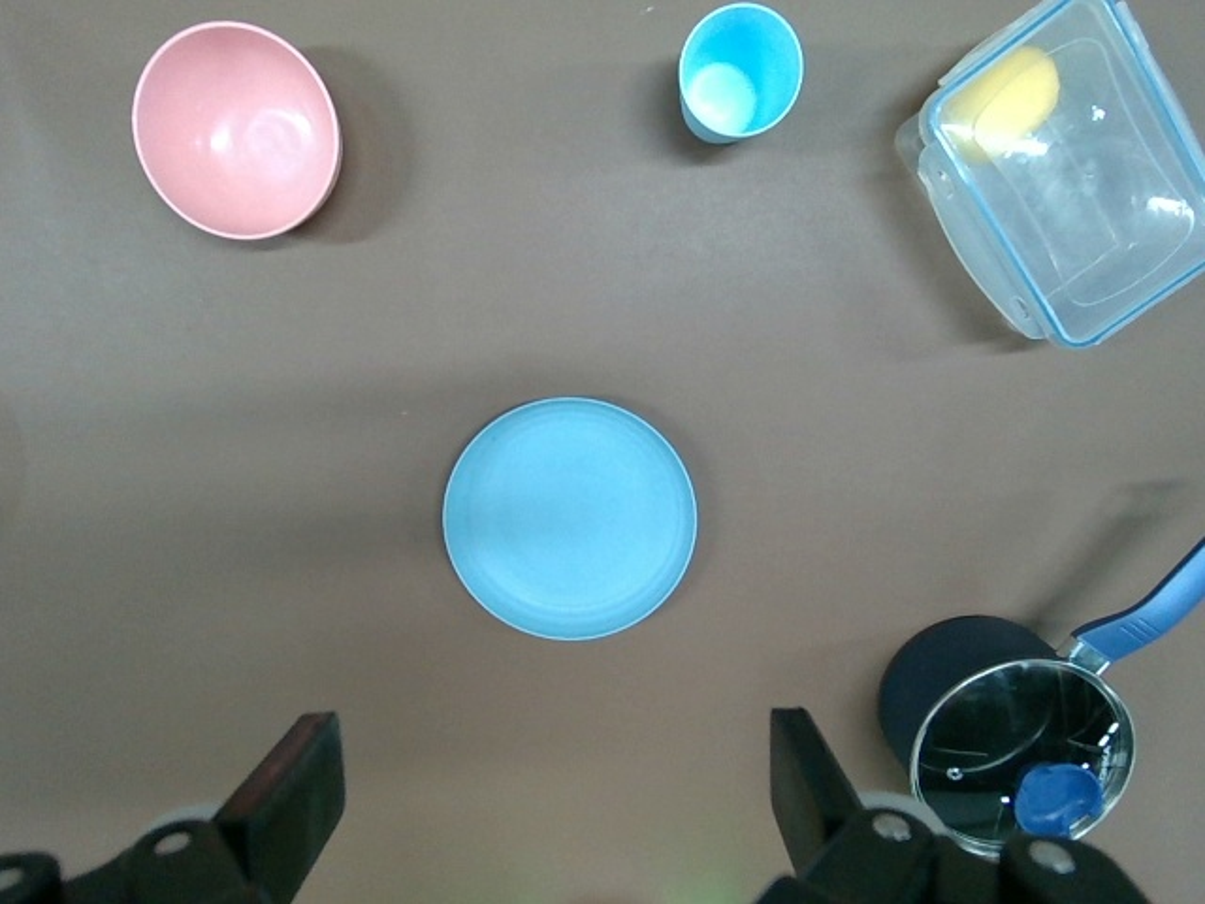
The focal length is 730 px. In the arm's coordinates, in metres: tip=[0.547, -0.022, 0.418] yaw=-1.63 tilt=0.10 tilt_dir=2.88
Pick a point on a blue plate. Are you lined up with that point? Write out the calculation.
Blue plate: at (571, 516)
Spot straight below the gripper: (598, 416)
Gap right in the picture ≈ -0.023 m
Gap up in the picture ≈ -0.083 m
Picture right, in the arm's axes = (cos(yaw), sin(yaw)) = (cos(-1.63), sin(-1.63)) = (-0.059, -0.998)
Picture up, in the arm's axes = (-sin(yaw), cos(yaw)) = (0.998, -0.059)
Move = gap right × picture right + gap up × picture up = -0.023 × (-0.059, -0.998) + (-0.083) × (0.998, -0.059) = (-0.081, 0.028) m
Target = tip + move = (0.547, -0.022) + (-0.081, 0.028) = (0.466, 0.006) m
Distance to move = √((-0.081)² + 0.028²) = 0.086 m
Lined up (within 0.02 m)? 0.086 ≥ 0.02, so no
